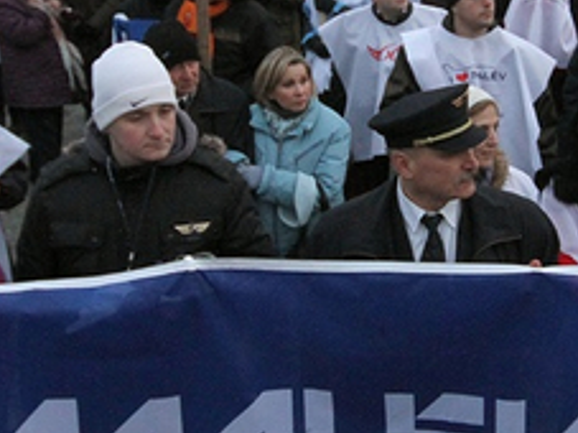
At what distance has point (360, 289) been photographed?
7.77ft

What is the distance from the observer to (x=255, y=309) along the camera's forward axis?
243cm

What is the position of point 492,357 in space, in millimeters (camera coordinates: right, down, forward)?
(503, 343, 2331)

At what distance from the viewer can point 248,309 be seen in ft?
7.97

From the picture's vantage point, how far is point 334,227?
2.97m

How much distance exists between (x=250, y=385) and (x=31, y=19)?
15.7 ft

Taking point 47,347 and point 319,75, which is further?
point 319,75

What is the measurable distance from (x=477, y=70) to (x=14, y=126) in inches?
151

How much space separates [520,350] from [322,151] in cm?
206

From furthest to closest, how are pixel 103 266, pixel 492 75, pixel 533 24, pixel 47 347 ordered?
pixel 533 24, pixel 492 75, pixel 103 266, pixel 47 347

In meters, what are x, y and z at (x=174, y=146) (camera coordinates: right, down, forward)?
(-0.35, -0.23, 3.15)

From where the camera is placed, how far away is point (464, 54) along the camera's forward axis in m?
4.96

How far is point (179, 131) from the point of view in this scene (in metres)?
3.21

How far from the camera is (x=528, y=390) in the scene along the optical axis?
2333mm

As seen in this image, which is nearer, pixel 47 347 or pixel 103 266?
pixel 47 347

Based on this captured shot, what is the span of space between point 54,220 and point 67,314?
0.72 meters

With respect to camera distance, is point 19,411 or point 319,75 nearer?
point 19,411

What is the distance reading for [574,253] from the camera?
11.3 feet

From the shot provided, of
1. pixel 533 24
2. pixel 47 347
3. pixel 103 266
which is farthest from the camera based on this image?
pixel 533 24

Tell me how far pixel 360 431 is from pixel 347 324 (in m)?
0.29

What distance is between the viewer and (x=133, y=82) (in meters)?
3.00

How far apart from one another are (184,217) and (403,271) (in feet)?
3.29

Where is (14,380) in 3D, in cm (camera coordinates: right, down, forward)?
(-65, 39, 253)
